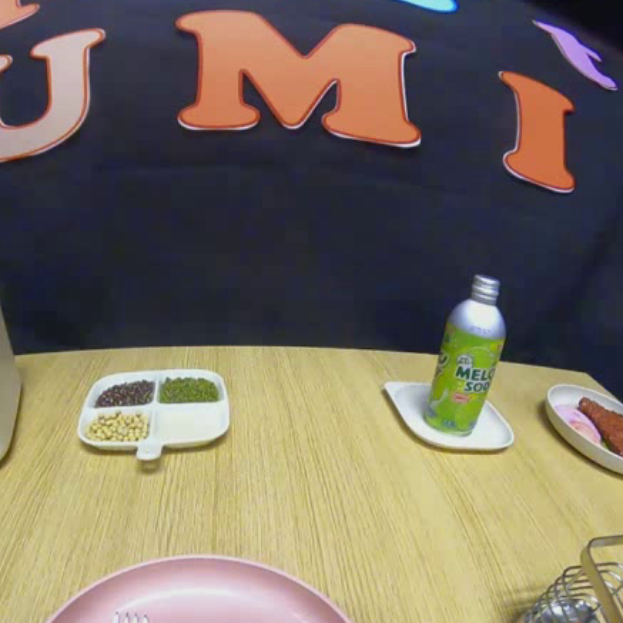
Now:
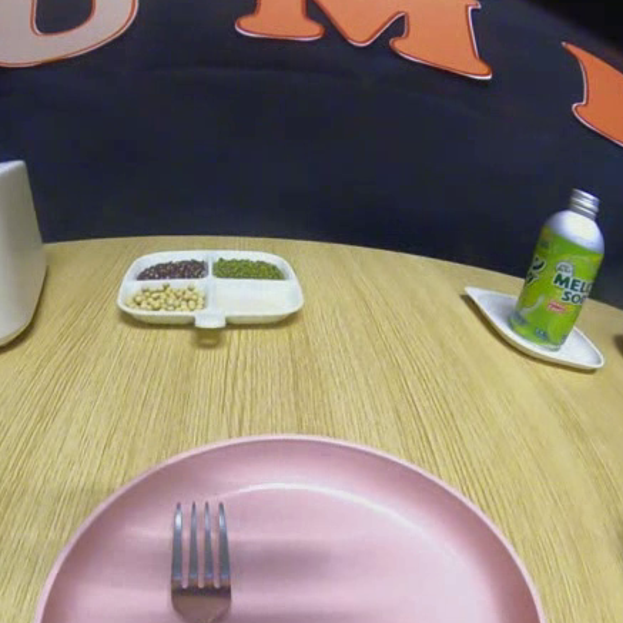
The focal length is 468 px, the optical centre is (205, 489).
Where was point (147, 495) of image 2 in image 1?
[95, 599]
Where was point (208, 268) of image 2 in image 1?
[155, 391]
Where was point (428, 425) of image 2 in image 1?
[321, 529]
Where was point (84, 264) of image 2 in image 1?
[53, 382]
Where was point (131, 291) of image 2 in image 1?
[89, 419]
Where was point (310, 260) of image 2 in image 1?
[246, 370]
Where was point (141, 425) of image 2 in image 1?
[94, 541]
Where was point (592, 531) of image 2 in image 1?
[464, 605]
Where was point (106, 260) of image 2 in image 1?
[71, 378]
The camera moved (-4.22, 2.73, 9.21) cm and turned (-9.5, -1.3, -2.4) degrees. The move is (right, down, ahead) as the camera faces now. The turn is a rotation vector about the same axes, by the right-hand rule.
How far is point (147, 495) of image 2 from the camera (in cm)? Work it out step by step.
Match in image 1: (95, 599)
Lens distortion: too large to triangulate
Depth ≈ 20.6 cm
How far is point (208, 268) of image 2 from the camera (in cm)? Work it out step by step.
Match in image 1: (155, 391)
Lens distortion: too large to triangulate
Depth ≈ 40.6 cm
